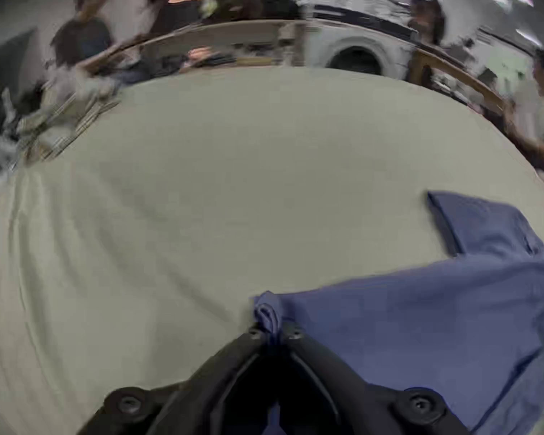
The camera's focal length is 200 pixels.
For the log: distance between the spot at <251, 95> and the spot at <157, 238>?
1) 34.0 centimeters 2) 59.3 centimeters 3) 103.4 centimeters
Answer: 1
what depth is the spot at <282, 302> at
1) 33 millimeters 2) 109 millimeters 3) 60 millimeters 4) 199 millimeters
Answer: 2
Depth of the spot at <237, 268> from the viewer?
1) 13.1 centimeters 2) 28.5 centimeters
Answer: 1
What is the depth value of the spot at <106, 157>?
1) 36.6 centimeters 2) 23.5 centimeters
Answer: 2
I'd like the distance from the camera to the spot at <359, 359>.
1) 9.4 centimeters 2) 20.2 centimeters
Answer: 1
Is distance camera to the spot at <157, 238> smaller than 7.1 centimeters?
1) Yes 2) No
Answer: 2
